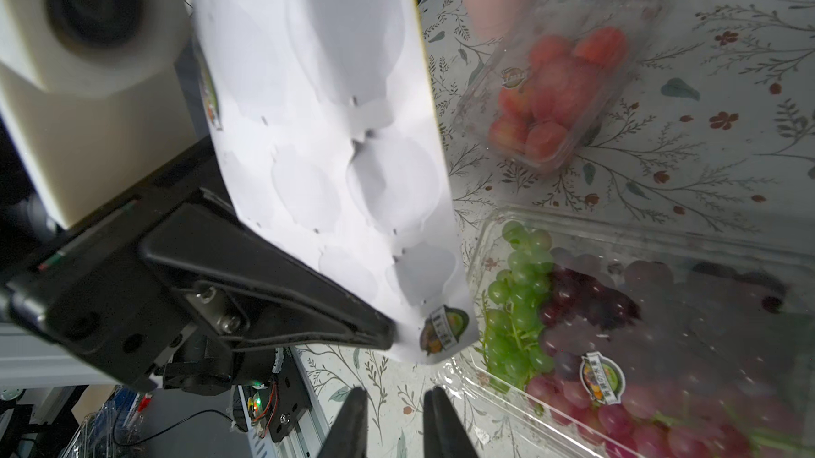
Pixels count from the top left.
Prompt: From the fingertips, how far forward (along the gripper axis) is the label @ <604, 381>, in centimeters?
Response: 5.4 cm

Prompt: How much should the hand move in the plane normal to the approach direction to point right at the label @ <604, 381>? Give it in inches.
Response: Right by 4.4 in, then down by 2.2 in

